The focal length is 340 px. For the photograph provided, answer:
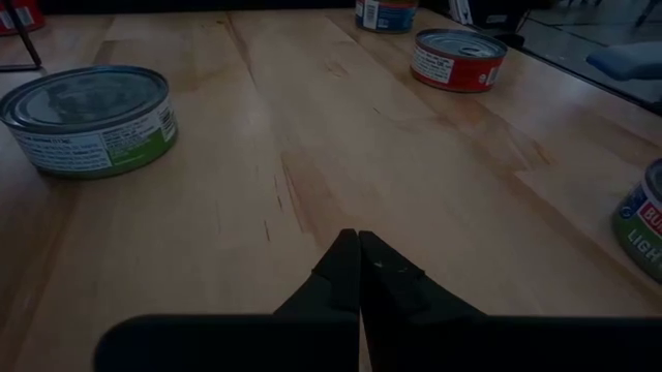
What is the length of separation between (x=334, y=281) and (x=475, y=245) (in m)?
0.119

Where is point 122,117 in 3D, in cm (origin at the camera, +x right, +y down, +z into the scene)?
(-11.3, -3.8, 17.7)

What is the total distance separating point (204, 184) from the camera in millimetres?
188

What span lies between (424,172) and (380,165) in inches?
1.10

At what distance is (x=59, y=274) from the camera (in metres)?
0.139

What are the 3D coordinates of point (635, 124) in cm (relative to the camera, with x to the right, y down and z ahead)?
(25.3, -5.4, 27.8)

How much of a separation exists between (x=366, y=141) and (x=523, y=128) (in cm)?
13.0

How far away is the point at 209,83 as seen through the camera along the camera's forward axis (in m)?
0.290

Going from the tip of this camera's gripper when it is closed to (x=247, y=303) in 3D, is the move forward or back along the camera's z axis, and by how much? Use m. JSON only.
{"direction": "forward", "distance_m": 0.025}

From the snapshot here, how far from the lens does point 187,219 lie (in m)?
0.167

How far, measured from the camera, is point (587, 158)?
0.233 metres

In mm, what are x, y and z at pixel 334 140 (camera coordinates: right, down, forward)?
(1, -34, 231)

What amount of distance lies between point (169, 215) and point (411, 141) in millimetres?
160

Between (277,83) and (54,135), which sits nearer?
(54,135)

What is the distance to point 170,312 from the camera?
12.9 centimetres

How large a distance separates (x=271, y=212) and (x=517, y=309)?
0.398 feet

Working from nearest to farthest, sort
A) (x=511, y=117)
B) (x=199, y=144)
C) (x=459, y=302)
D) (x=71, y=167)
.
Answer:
(x=459, y=302) < (x=71, y=167) < (x=199, y=144) < (x=511, y=117)

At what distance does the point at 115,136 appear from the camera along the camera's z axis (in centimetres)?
17.7

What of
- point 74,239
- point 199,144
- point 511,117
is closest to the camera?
point 74,239

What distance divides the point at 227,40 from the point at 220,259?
0.311m

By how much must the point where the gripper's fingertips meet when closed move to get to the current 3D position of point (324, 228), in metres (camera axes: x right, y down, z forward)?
(-0.015, 0.001, 0.058)

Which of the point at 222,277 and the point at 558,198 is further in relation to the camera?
the point at 558,198

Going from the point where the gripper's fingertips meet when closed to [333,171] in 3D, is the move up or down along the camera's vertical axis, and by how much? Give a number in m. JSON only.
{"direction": "up", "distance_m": 0.030}

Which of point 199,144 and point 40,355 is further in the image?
point 199,144

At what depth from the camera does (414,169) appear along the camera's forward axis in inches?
8.27

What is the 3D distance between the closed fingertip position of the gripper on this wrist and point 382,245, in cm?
1.8

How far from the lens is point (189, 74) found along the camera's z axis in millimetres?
301
